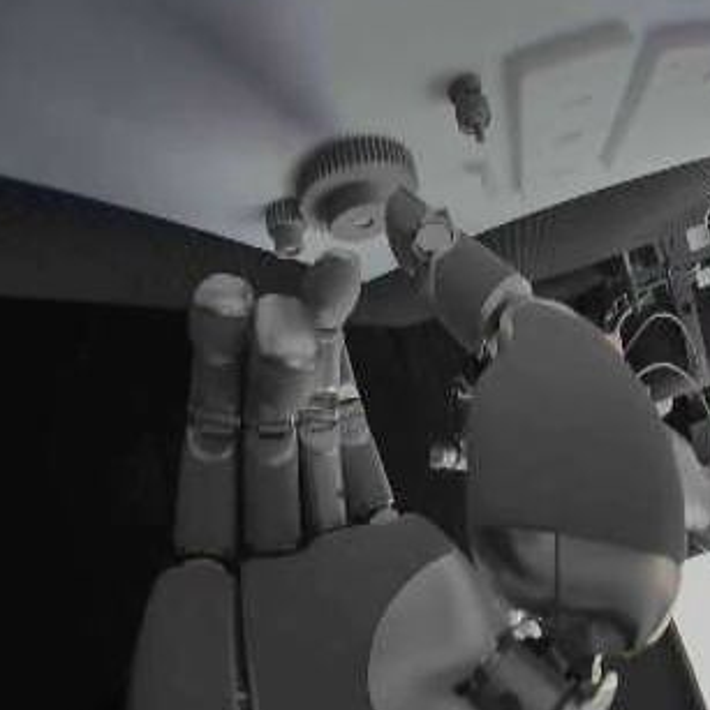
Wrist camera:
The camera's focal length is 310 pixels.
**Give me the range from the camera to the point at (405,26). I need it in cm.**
Approx. 7.3 cm

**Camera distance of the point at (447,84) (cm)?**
Approx. 9.6 cm

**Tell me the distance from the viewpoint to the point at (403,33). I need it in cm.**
Approx. 7.5 cm

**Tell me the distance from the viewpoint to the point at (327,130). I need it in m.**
Approx. 0.113 m

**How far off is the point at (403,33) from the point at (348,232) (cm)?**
Approx. 8.4 cm

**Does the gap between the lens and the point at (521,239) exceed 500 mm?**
No

